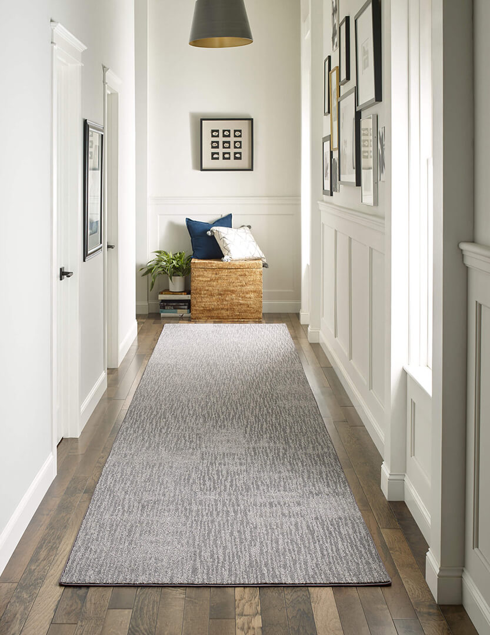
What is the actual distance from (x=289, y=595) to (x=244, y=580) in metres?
0.17

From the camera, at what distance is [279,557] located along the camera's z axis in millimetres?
2525

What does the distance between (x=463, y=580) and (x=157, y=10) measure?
673 centimetres

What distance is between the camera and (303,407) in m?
4.32

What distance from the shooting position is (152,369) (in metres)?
5.23

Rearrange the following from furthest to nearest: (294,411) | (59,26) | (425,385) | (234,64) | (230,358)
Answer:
(234,64), (230,358), (294,411), (59,26), (425,385)

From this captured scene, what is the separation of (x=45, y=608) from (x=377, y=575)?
1102 millimetres

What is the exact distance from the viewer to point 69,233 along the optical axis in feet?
12.4

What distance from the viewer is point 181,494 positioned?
10.0 ft

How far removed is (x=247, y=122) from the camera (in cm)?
748

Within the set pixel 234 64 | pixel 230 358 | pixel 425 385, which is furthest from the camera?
pixel 234 64

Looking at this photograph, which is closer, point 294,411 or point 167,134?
point 294,411

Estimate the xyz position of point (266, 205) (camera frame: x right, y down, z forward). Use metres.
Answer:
(0.23, -1.21, 7.62)

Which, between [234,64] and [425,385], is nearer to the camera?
[425,385]

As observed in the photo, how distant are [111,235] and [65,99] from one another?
164 cm

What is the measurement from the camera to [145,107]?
7340mm

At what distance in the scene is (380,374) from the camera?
3.62 meters

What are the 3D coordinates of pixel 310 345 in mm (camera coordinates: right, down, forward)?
(570, 242, 6082)

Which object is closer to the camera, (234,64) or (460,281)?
(460,281)

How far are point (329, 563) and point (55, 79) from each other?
7.95 feet

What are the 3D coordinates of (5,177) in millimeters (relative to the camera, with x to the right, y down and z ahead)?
(-845, -494, 2479)

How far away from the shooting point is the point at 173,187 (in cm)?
762

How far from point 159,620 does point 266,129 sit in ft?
20.1
